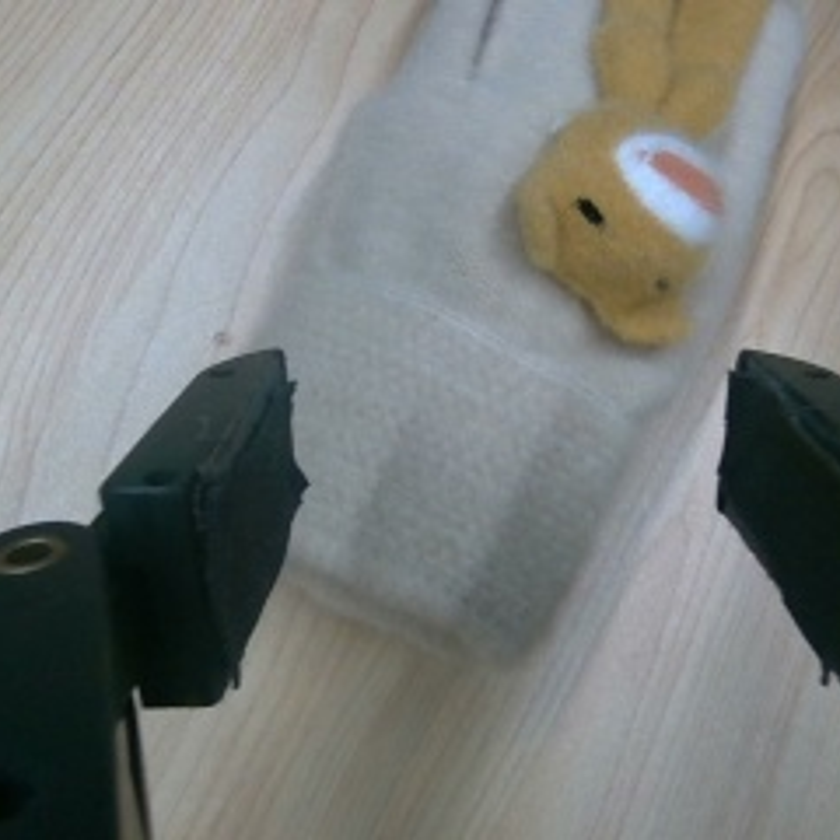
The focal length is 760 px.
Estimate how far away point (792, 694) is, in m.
0.165
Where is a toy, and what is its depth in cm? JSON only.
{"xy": [621, 201], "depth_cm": 13.3}
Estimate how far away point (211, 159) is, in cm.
18.9
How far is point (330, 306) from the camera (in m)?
0.157
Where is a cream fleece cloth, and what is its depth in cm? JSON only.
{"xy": [477, 411], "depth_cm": 15.0}
